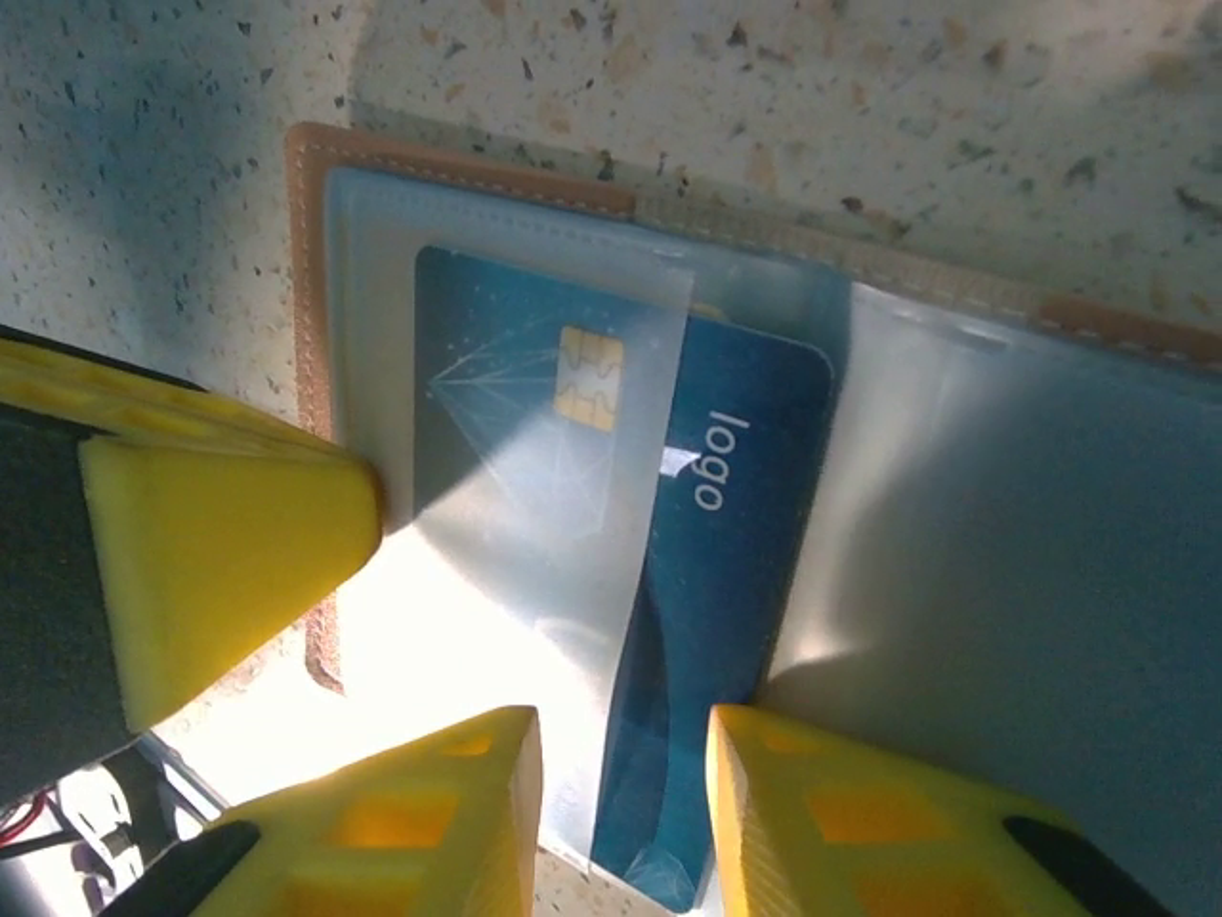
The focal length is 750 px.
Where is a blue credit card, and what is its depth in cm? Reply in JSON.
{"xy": [753, 392], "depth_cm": 7.6}
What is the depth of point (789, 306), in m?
0.07
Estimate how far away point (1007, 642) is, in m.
0.07
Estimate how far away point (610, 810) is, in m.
0.11
